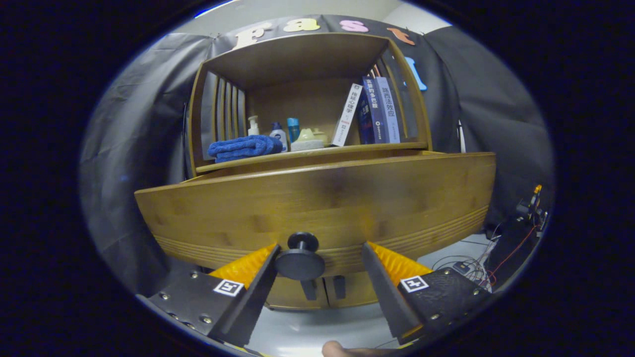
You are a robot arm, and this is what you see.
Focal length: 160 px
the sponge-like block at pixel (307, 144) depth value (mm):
327
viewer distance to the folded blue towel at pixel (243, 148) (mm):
344
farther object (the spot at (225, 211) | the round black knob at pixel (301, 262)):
spot at (225, 211)
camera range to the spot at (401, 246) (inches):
6
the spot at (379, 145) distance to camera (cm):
30
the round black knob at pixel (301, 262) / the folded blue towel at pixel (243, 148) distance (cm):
33
